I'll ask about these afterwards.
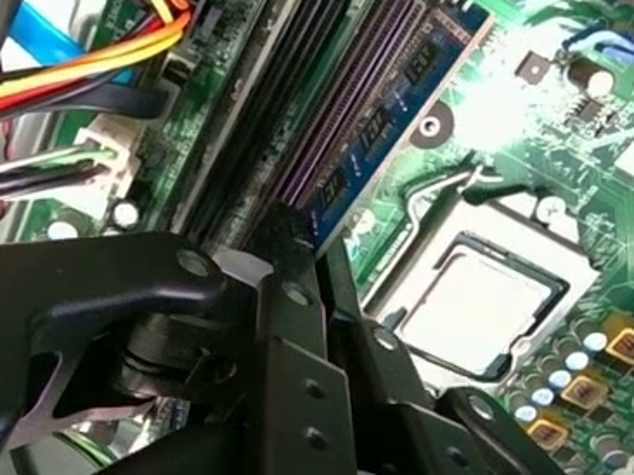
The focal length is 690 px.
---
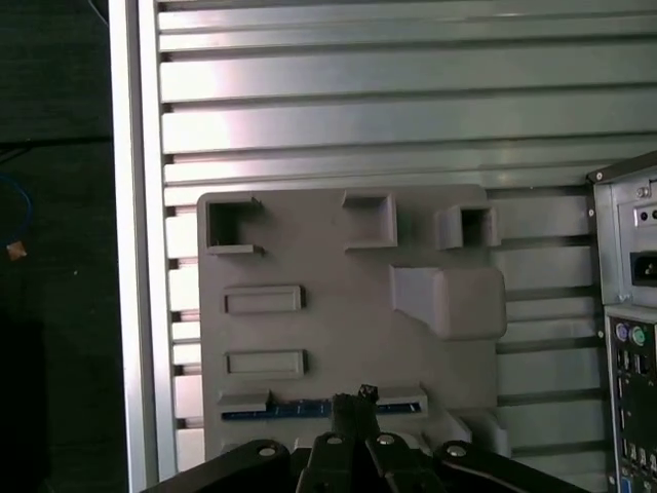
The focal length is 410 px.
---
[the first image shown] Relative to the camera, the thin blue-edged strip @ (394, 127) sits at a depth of 15.6cm.
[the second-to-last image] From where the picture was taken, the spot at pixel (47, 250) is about 9.7cm away.
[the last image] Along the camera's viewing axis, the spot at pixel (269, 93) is 30.9cm out.
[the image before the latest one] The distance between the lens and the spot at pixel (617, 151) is 17.9cm.
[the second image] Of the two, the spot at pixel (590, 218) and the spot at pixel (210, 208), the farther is the spot at pixel (590, 218).
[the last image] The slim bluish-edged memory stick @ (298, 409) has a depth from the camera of 28.1cm.
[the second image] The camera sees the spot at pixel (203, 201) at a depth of 26.2cm.
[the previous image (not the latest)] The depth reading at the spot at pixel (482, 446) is 11.7cm.
